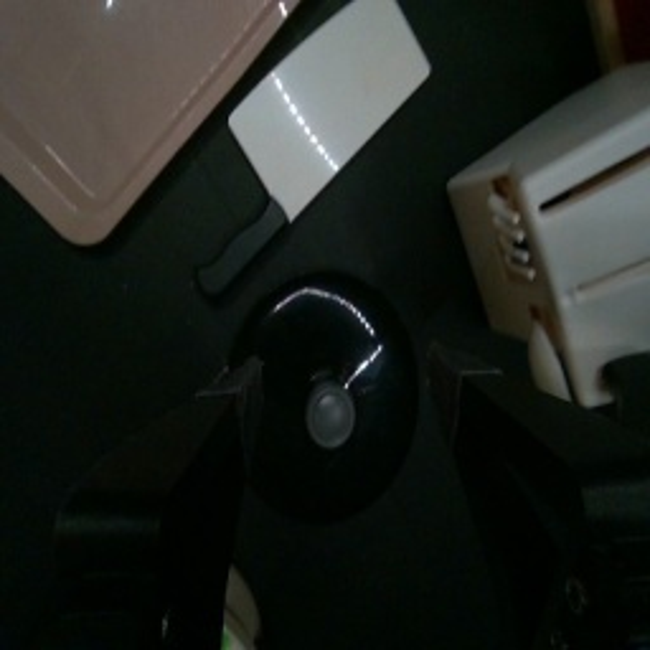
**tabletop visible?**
yes

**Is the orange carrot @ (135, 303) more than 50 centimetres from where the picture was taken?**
not visible

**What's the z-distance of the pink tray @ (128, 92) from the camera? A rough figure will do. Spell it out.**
twenty centimetres

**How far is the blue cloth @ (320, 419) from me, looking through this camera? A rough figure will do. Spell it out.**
not in this picture

